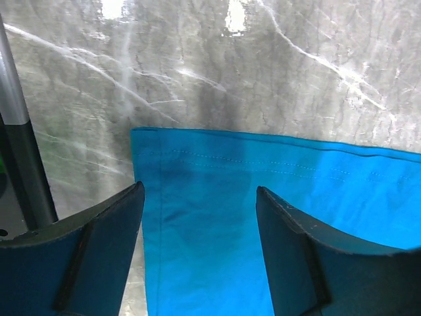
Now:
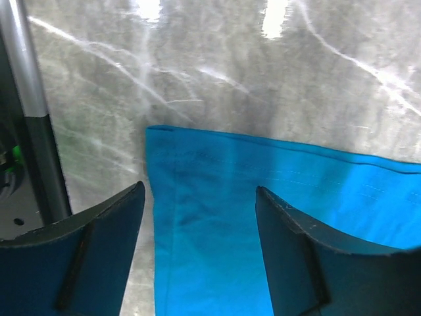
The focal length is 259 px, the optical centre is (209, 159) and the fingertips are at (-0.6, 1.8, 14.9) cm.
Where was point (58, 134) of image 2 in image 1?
[40, 141]
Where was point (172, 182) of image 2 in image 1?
[158, 180]
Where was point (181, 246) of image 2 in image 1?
[170, 241]
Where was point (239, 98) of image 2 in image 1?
[218, 96]
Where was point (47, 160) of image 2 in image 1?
[29, 168]
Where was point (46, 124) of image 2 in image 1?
[27, 131]
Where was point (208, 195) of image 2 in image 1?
[193, 190]
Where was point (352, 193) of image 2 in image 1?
[322, 177]
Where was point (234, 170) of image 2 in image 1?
[217, 165]
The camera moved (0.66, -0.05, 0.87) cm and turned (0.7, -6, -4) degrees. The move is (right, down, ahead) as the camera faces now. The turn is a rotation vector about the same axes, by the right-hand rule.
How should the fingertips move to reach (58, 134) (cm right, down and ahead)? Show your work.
Same point in image 1: (40, 141)
Lens distortion: small
Without the rotation = (40, 141) rotated by (-0.7, 6, 4) degrees = (78, 135)
Disparity in x = 78 − 58 = 20 px
Pixels from centre = 78 − 209 = -131 px
Depth = (focal length × move right − pixels from centre × move ahead) / disparity = (259 × 0.66 − (-131) × 0.87) / 20 = (170.94 − (-113.97)) / 20 = 284.91 / 20 = 14.2 cm
Right of the camera = (x − centre x) × depth / focal length = (58 − 209) × 14.2 / 259 = -8.3 cm
Down from the camera = (y − centre y) × depth / focal length = (134 − 159) × 14.2 / 259 = -1.4 cm
Offset = (right, down, depth) − fingertips = (-8.3, -1.4, 14.2) − (-0.6, 1.8, 14.9) = (-7.7, -3.2, -0.7) cm
Would the fingertips close on that exact spot? no
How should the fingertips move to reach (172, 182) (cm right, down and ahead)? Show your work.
Same point in image 1: (158, 180)
Lens distortion: small
Without the rotation = (158, 180) rotated by (-0.7, 6, 4) degrees = (184, 180)
Disparity in x = 184 − 172 = 12 px
Pixels from centre = 184 − 209 = -25 px
Depth = (focal length × move right − pixels from centre × move ahead) / disparity = (259 × 0.66 − (-25) × 0.87) / 12 = (170.94 − (-21.75)) / 12 = 192.69 / 12 = 16.1 cm
Right of the camera = (x − centre x) × depth / focal length = (172 − 209) × 16.1 / 259 = -2.3 cm
Down from the camera = (y − centre y) × depth / focal length = (182 − 159) × 16.1 / 259 = 1.4 cm
Offset = (right, down, depth) − fingertips = (-2.3, 1.4, 16.1) − (-0.6, 1.8, 14.9) = (-1.7, -0.4, 1.2) cm
Would the fingertips close on that exact spot? maybe
